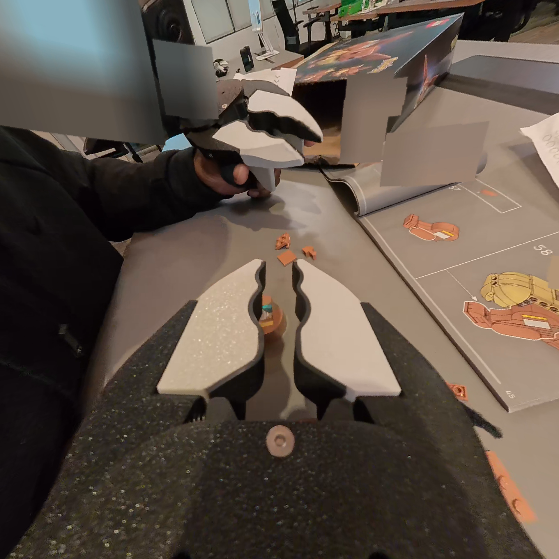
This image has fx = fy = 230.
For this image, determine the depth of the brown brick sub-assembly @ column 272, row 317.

about 18.4cm

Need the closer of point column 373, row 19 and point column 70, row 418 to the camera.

point column 70, row 418

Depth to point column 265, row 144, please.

about 19.5cm

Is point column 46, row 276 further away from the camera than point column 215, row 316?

yes

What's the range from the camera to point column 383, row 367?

about 7.0cm

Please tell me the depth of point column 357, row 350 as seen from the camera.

about 7.5cm

